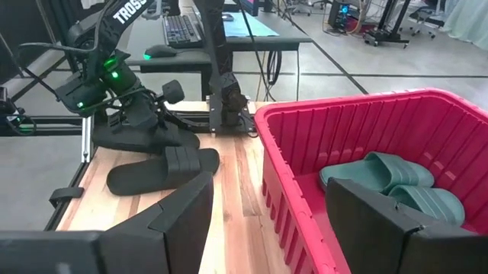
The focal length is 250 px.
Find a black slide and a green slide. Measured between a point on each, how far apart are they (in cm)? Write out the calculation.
Black slide: pixel (162, 173), depth ≈ 55.0 cm
Green slide: pixel (382, 171), depth ≈ 57.1 cm
Gap across the image ≈ 50.4 cm
Depth gap = 57.1 − 55.0 = 2.1 cm
Straight-line distance = √(gap across the image² + depth gap²) = √(50.4² + 2.1²) = 50.4 cm
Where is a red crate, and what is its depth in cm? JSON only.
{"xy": [422, 125], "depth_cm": 57.6}
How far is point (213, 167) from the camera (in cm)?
60.3
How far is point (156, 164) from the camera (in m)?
0.567
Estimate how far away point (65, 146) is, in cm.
185.5
